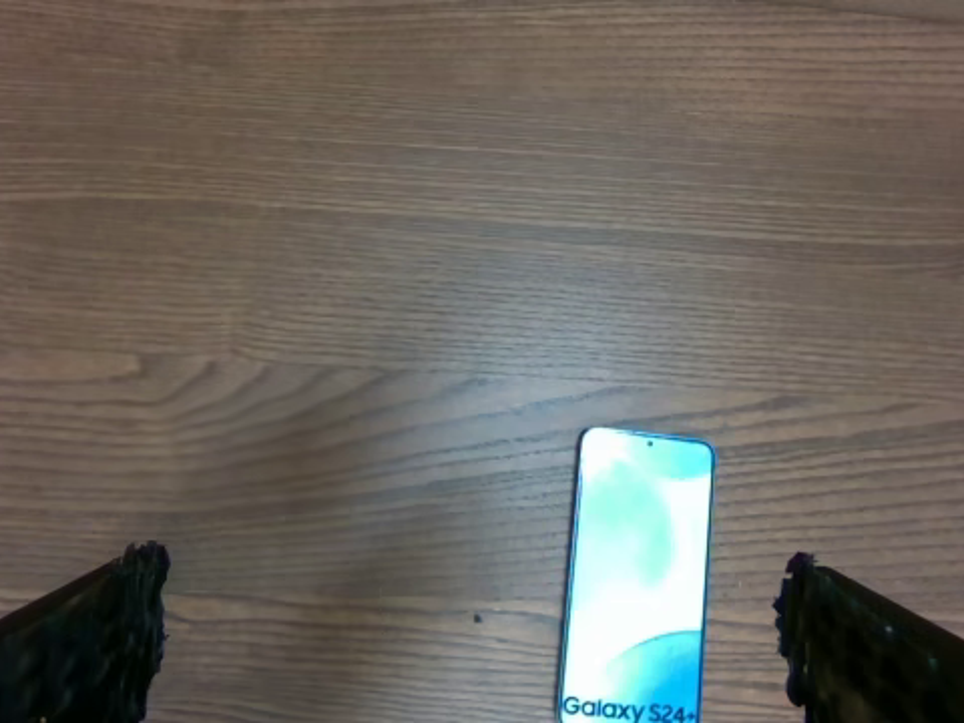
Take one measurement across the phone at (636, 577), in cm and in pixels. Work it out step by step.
Actual size ~ 7.4 cm
Endpoints: (569, 574), (706, 582)
Size in pixels = sqrt((706 - 569)**2 + (582 - 574)**2) = 137 px
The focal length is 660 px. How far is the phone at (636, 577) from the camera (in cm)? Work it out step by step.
Depth = focal length * actual size / size in pixels = 660 * 7.4 / 137 = 35.6 cm
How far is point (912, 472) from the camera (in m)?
0.377
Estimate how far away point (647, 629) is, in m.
0.342
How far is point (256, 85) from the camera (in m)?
0.377
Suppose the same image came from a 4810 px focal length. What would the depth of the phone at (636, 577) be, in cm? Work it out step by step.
Depth = focal length * actual size / size in pixels = 4810 * 7.4 / 137 = 259.8 cm
